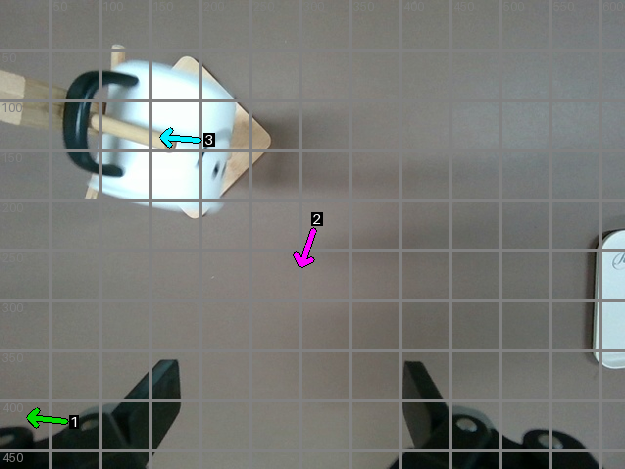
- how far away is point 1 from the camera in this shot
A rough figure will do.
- 601 mm
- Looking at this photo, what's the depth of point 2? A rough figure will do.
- 561 mm
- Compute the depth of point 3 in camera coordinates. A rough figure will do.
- 203 mm
